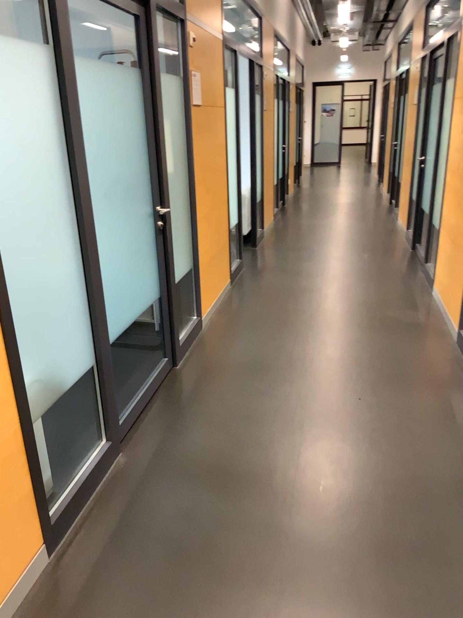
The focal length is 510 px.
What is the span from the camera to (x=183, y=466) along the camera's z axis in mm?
2336

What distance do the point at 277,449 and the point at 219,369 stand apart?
0.89 metres

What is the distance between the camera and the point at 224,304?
433cm

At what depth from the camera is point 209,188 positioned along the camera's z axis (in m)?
3.94

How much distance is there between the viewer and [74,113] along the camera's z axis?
1.93m

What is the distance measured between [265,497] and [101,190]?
4.87ft

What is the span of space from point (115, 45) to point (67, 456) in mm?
2837

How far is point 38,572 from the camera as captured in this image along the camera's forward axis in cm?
179

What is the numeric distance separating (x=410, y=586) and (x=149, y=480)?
1.11m

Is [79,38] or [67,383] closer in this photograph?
[67,383]

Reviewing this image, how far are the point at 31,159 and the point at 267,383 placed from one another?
1865 mm

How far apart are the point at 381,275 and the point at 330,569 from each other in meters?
3.56

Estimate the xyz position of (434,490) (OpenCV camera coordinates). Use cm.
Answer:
(85, 78, 214)

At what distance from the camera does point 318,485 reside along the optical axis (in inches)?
86.0

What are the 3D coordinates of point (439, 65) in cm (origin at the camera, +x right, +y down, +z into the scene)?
(177, -201, 435)

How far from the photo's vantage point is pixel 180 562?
181 cm

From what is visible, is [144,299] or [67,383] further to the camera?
[144,299]

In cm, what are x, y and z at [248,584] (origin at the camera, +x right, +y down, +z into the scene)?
(6, 95, 173)

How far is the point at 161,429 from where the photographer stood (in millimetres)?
2619

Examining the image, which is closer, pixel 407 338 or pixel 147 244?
pixel 147 244

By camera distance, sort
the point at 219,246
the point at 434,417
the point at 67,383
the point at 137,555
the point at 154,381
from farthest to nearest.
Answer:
the point at 219,246 > the point at 154,381 > the point at 434,417 > the point at 67,383 > the point at 137,555

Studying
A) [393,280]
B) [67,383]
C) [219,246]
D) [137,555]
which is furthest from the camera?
[393,280]

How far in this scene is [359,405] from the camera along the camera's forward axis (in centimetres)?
277
